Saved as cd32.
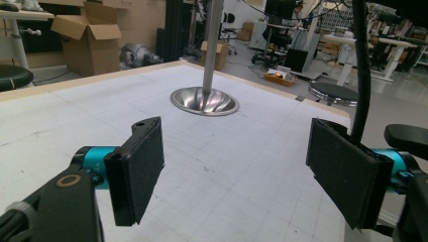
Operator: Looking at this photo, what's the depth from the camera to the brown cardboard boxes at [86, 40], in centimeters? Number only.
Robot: 192
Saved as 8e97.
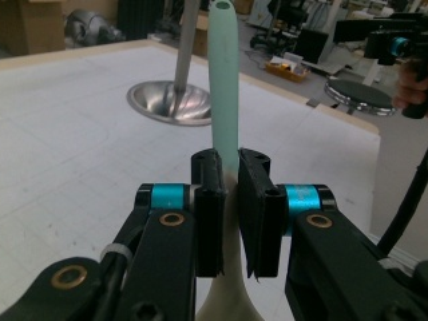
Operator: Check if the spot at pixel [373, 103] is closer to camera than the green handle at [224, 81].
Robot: no
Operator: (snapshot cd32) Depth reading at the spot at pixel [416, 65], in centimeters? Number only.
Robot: 388
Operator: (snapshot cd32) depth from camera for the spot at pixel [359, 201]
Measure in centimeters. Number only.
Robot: 7
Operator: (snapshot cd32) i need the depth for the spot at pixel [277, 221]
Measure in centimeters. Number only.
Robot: 22
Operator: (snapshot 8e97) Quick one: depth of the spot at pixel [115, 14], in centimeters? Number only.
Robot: 293
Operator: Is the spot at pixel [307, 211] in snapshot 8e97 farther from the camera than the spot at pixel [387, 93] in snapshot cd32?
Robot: no
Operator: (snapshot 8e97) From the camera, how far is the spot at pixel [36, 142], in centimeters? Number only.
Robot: 28
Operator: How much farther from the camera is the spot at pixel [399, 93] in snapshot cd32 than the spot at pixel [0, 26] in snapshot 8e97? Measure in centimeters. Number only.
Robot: 131
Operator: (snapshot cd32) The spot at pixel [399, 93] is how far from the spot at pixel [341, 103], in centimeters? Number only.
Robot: 285
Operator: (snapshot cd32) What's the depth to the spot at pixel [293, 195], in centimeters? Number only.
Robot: 26
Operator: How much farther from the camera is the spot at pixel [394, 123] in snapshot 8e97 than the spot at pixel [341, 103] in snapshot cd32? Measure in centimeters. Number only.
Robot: 126
